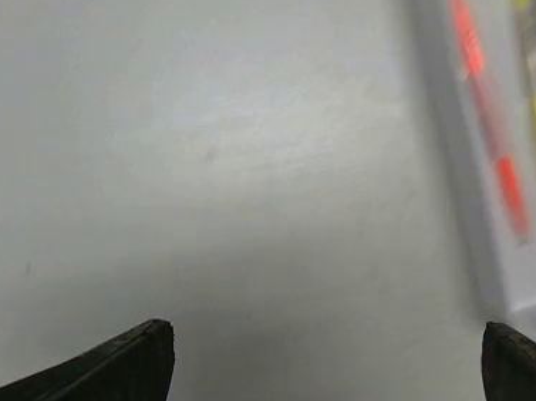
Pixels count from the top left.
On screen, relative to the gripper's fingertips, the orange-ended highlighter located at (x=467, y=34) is higher.
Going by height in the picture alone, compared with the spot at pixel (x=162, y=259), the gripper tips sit lower.
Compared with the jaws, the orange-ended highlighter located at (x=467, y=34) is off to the right.
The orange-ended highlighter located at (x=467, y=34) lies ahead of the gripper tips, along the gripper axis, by 198 mm.
